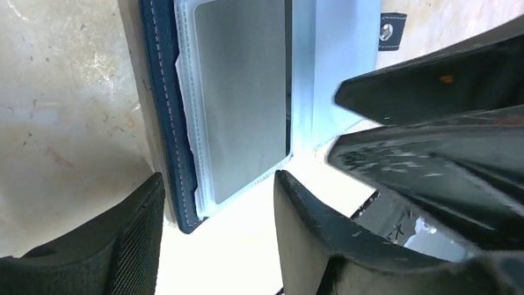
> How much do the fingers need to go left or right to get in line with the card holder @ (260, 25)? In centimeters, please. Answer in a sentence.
Compared with the fingertips, the card holder @ (260, 25) sits off to the side by 1.6 centimeters right.
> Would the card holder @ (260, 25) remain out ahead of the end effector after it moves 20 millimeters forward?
Yes
